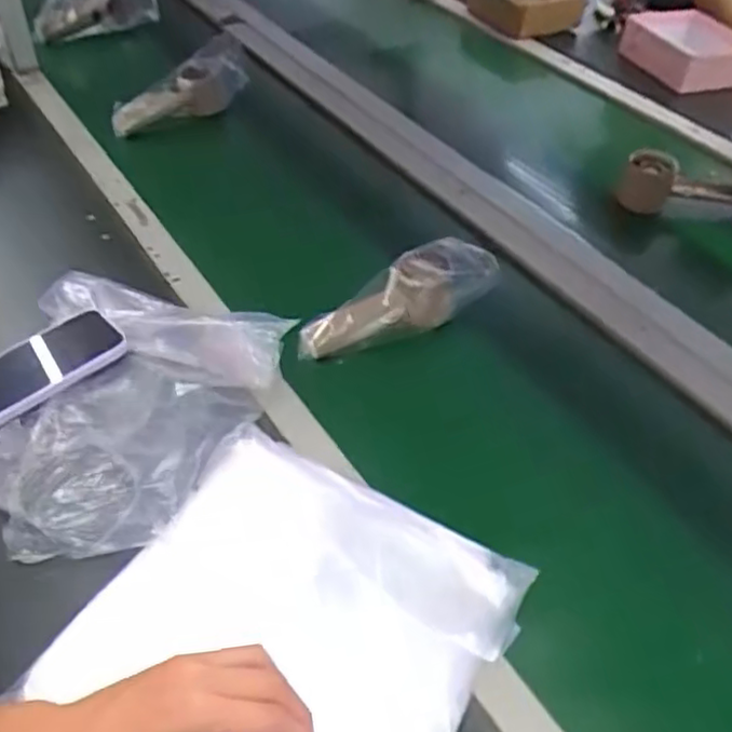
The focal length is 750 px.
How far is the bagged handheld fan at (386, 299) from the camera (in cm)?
71.8
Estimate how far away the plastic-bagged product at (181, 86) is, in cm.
95.0
